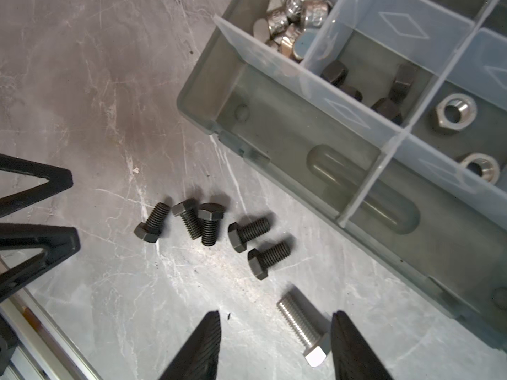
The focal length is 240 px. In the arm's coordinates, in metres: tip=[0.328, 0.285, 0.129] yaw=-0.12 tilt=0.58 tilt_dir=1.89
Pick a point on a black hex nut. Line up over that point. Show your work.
Black hex nut: pixel (334, 73)
Where the gripper would land: (308, 257)
Gap right in the image ≈ 0.024 m
Gap up in the image ≈ 0.134 m
Image right, in the arm's axes = (cos(yaw), sin(yaw)) = (cos(-0.12), sin(-0.12)) = (0.993, -0.120)
Image up, in the arm's axes = (-sin(yaw), cos(yaw)) = (0.120, 0.993)
Move = gap right * image right + gap up * image up = 0.024 * (0.993, -0.120) + 0.134 * (0.120, 0.993) = (0.040, 0.130) m
Goal = tip + move = (0.328, 0.285) + (0.040, 0.130) = (0.368, 0.415) m
Length of the move = sqrt(0.040^2 + 0.130^2) = 0.136 m
Lined up already (within 0.02 m)? 0.136 >= 0.02, so no
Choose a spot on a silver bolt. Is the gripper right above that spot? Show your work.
Silver bolt: pixel (317, 343)
Where the gripper would land: (308, 257)
Gap right in the image ≈ 0.009 m
Gap up in the image ≈ -0.055 m
Image right, in the arm's axes = (cos(yaw), sin(yaw)) = (cos(-0.12), sin(-0.12)) = (0.993, -0.120)
Image up, in the arm's axes = (-sin(yaw), cos(yaw)) = (0.120, 0.993)
Move = gap right * image right + gap up * image up = 0.009 * (0.993, -0.120) + (-0.055) * (0.120, 0.993) = (0.002, -0.056) m
Goal = tip + move = (0.328, 0.285) + (0.002, -0.056) = (0.330, 0.229) m
Length of the move = sqrt(0.002^2 + (-0.056)^2) = 0.056 m
Lined up (within 0.02 m)? 0.056 >= 0.02, so no
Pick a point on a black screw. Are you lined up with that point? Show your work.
Black screw: pixel (184, 209)
Where the gripper would land: (308, 257)
Gap right in the image ≈ -0.105 m
Gap up in the image ≈ 0.039 m
Image right, in the arm's axes = (cos(yaw), sin(yaw)) = (cos(-0.12), sin(-0.12)) = (0.993, -0.120)
Image up, in the arm's axes = (-sin(yaw), cos(yaw)) = (0.120, 0.993)
Move = gap right * image right + gap up * image up = -0.105 * (0.993, -0.120) + 0.039 * (0.120, 0.993) = (-0.100, 0.051) m
Goal = tip + move = (0.328, 0.285) + (-0.100, 0.051) = (0.228, 0.336) m
Length of the move = sqrt((-0.100)^2 + 0.051^2) = 0.112 m
Lined up (within 0.02 m)? 0.112 >= 0.02, so no
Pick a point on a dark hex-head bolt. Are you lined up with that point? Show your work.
Dark hex-head bolt: pixel (210, 210)
Where the gripper would land: (308, 257)
Gap right in the image ≈ -0.080 m
Gap up in the image ≈ 0.038 m
Image right, in the arm's axes = (cos(yaw), sin(yaw)) = (cos(-0.12), sin(-0.12)) = (0.993, -0.120)
Image up, in the arm's axes = (-sin(yaw), cos(yaw)) = (0.120, 0.993)
Move = gap right * image right + gap up * image up = -0.080 * (0.993, -0.120) + 0.038 * (0.120, 0.993) = (-0.075, 0.047) m
Goal = tip + move = (0.328, 0.285) + (-0.075, 0.047) = (0.253, 0.332) m
Length of the move = sqrt((-0.075)^2 + 0.047^2) = 0.089 m
Lined up (within 0.02 m)? 0.089 >= 0.02, so no
